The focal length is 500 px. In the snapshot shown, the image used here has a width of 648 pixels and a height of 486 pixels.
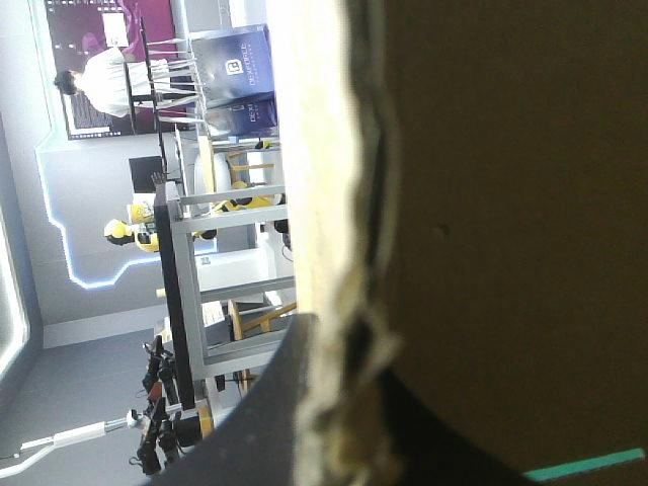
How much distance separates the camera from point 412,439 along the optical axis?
68 millimetres

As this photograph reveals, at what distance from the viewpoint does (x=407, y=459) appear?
0.062m

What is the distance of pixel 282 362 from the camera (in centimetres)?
9.2

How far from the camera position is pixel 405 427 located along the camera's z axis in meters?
0.071

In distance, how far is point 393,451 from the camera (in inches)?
2.57

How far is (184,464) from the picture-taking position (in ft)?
0.207

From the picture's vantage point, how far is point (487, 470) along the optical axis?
2.32 inches
